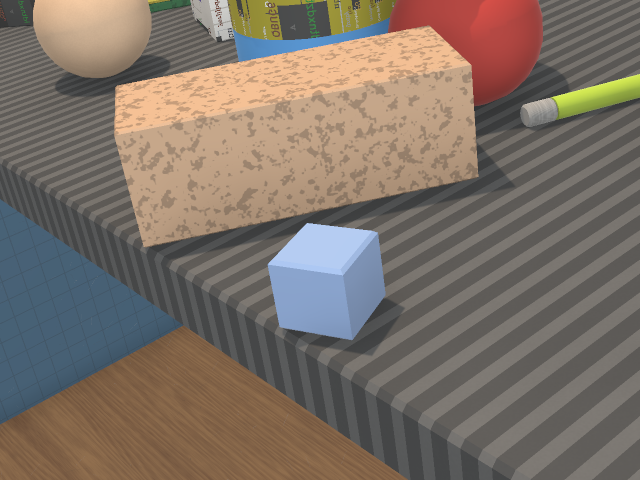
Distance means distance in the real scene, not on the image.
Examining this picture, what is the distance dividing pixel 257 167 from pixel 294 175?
1.5cm

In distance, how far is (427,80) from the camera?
1.162ft

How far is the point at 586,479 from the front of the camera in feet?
0.755

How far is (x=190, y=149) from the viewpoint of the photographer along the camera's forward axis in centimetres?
35.0

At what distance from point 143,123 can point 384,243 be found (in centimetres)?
9.8

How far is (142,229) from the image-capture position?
14.22 inches

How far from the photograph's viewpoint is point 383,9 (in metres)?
0.443

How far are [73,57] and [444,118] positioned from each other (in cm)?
25.3

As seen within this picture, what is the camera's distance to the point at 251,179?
1.180ft

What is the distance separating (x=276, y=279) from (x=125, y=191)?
0.144 metres

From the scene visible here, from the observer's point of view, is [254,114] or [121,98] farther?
[121,98]

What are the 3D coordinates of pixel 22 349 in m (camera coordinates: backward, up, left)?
(-1.407, -0.163, 0.443)

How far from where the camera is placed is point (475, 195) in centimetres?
36.6

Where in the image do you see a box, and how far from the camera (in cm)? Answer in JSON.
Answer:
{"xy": [295, 133], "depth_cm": 35.4}

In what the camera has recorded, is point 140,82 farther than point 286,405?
No

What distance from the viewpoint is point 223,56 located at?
56.2 centimetres

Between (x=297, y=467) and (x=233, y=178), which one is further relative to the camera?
(x=297, y=467)

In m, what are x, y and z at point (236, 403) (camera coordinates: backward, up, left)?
(-1.387, -0.240, 0.122)
